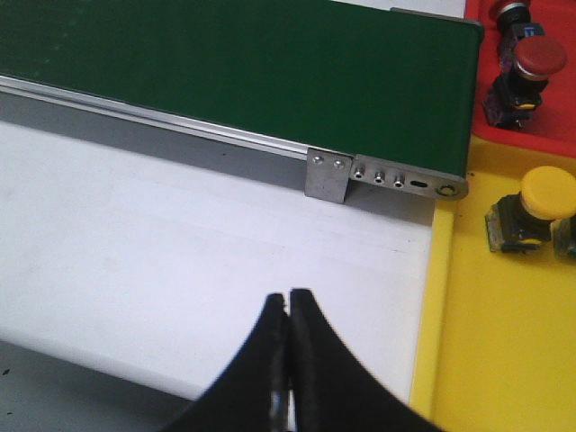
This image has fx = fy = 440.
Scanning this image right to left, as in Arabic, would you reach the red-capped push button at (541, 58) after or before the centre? before
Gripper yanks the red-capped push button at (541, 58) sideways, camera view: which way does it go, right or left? left
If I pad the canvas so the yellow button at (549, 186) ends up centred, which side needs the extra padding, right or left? right
